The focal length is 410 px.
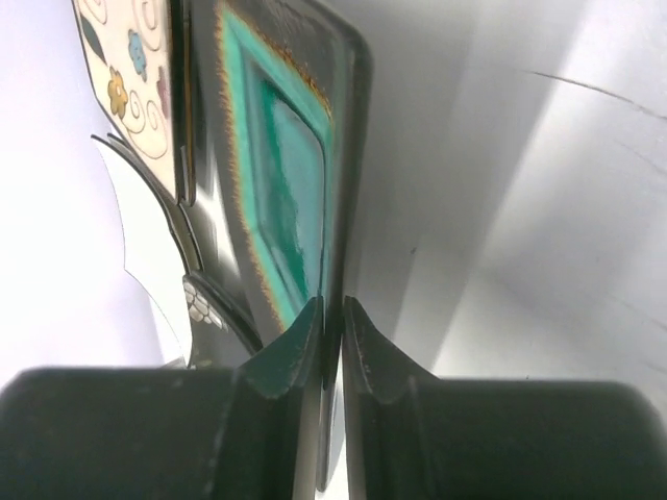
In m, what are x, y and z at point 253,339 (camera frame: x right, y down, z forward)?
(-0.063, 0.065, 0.316)

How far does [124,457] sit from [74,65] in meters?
0.618

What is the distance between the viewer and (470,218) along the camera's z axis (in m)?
0.153

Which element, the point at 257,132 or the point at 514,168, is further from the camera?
the point at 257,132

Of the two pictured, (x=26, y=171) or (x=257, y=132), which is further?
(x=26, y=171)

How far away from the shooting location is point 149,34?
290 mm

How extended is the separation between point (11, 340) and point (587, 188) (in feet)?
2.634

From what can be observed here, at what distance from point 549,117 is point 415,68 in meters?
0.053

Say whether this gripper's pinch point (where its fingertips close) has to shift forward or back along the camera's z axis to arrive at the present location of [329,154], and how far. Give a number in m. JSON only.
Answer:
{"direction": "forward", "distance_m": 0.023}

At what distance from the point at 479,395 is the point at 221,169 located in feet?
0.828

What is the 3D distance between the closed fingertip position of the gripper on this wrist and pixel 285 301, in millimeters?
111

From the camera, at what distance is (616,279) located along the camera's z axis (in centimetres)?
12.1

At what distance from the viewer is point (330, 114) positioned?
0.163 m

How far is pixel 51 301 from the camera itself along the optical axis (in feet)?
2.127

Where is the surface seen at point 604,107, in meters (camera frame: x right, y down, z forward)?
(0.073, -0.040, 0.108)

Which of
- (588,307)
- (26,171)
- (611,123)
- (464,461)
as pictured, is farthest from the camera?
(26,171)

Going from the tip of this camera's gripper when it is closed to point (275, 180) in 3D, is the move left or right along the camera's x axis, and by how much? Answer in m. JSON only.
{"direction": "left", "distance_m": 0.030}

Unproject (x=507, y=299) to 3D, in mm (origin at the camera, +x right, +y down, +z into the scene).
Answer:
(65, 17, 153)

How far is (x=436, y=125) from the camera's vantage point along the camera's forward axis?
151 millimetres

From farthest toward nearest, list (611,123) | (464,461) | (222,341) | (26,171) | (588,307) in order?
1. (26,171)
2. (222,341)
3. (588,307)
4. (611,123)
5. (464,461)

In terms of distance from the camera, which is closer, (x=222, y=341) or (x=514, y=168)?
(x=514, y=168)

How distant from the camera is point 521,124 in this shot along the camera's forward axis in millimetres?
127

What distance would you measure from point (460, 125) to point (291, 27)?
78 mm

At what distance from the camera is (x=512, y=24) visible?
0.389ft

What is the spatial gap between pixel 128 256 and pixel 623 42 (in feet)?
2.000

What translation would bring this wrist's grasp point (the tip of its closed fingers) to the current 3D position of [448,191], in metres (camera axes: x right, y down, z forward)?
(0.045, -0.042, 0.007)

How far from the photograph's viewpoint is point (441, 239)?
16.8 cm
